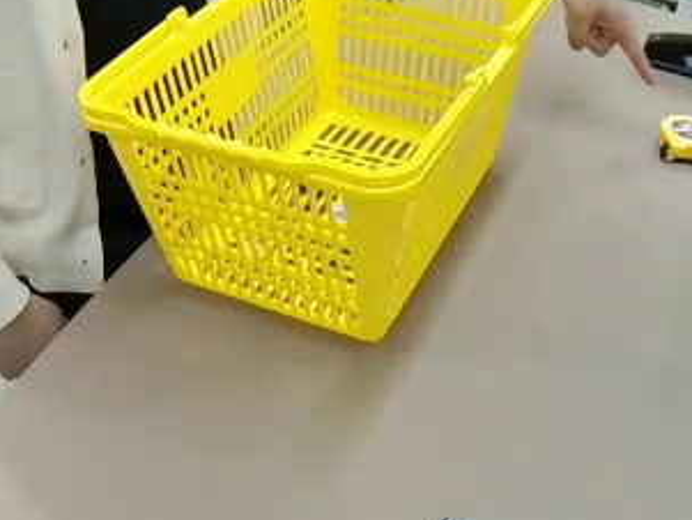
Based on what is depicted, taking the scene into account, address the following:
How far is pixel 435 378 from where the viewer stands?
61.2cm

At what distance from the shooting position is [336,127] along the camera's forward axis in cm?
85.1

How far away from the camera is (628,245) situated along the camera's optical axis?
28.13 inches

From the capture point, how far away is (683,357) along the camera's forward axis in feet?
2.02

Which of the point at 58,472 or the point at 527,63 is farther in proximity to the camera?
the point at 527,63

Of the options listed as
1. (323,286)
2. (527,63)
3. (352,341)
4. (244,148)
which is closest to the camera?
(244,148)

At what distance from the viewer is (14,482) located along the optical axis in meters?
0.56

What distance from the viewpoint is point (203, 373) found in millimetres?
623

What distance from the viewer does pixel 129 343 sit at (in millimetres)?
649

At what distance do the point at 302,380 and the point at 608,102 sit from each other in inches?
19.80

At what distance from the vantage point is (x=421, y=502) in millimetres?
535

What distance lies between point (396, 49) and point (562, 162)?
0.20 metres

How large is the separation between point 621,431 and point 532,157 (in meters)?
0.34

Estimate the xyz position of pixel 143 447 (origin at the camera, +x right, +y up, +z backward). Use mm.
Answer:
(-148, -130, -576)

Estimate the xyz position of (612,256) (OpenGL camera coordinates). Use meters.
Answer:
(0.233, 0.006, -0.705)

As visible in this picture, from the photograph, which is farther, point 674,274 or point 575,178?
point 575,178

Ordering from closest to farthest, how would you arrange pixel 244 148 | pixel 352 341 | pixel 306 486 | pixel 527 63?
pixel 244 148 < pixel 306 486 < pixel 352 341 < pixel 527 63

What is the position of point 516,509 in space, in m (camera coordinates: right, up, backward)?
(0.111, -0.165, -0.526)

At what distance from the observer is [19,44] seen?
2.061ft

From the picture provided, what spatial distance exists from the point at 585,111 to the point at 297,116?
31.3 cm

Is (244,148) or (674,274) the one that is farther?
(674,274)

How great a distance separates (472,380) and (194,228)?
23.7 centimetres

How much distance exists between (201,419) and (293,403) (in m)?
0.07
